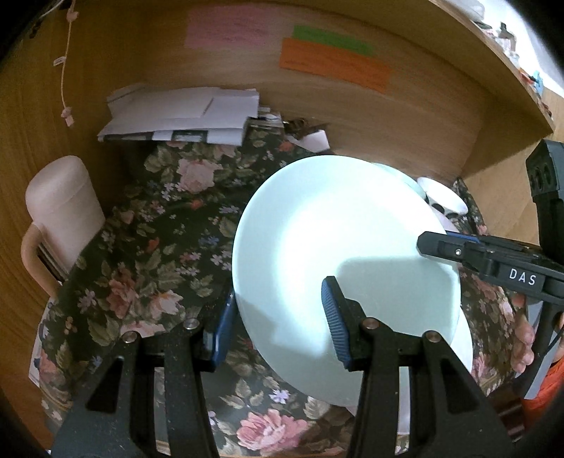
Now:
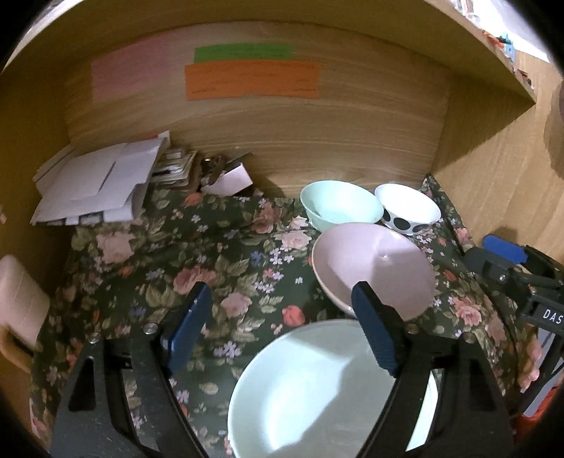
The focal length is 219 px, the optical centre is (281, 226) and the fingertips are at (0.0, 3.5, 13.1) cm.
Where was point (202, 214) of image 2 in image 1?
[289, 162]
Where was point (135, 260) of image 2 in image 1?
[207, 194]
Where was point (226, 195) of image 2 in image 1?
[310, 151]
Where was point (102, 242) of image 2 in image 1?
[183, 167]
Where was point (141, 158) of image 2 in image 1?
[243, 100]
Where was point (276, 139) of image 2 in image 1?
[347, 119]
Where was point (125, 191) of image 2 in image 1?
[237, 119]
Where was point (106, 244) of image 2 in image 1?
[187, 170]
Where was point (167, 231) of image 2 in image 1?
[254, 170]
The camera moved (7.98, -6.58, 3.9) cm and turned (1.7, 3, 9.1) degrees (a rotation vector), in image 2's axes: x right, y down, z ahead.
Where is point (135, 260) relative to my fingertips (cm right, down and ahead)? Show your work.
In image 1: (207, 194)
Lens distortion: too large to triangulate
Depth by eye: about 25.4 cm
Right of the camera: about -20.5 cm
Down from the camera: about 4.7 cm
Offset = (right, down, depth) - fingertips = (-20.5, 4.7, 25.4) - (0.0, 3.5, 13.1) = (-20.5, 1.2, 12.3) cm
If I closed now, would that point be between the fingertips? no
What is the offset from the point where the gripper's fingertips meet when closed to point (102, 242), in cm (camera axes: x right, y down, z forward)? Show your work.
In image 1: (183, 167)
Lens distortion: too large to triangulate
Depth by eye: about 20.7 cm
Right of the camera: about -22.8 cm
Down from the camera: about 2.0 cm
Offset = (right, down, depth) - fingertips = (-22.8, 2.0, 20.7) - (0.0, 3.5, 13.1) = (-22.8, -1.5, 7.6) cm
If I closed now, would that point be between the fingertips? no
